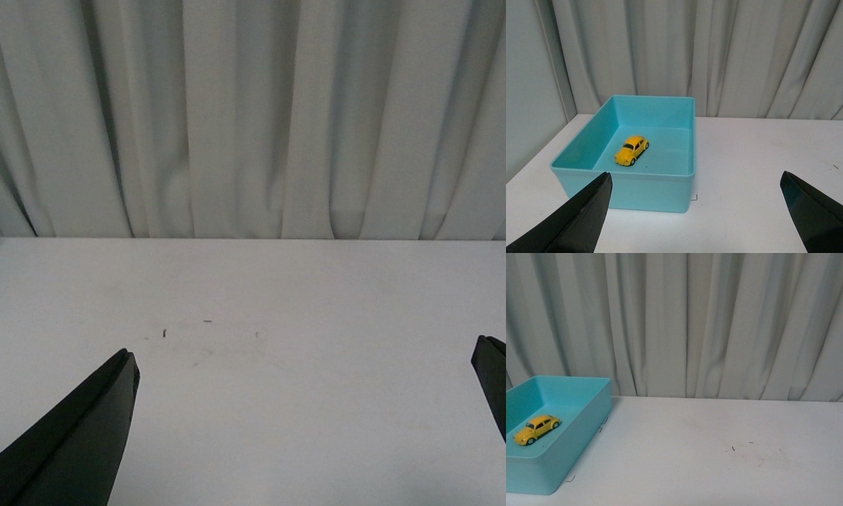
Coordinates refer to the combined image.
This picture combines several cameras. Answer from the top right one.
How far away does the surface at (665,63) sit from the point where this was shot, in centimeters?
58.9 cm.
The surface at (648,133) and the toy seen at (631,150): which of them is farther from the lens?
The surface at (648,133).
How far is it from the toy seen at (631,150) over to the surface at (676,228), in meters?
0.197 m.
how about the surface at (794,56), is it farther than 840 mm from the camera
No.
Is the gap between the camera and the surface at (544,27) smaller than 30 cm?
No.
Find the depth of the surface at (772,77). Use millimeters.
603 mm.
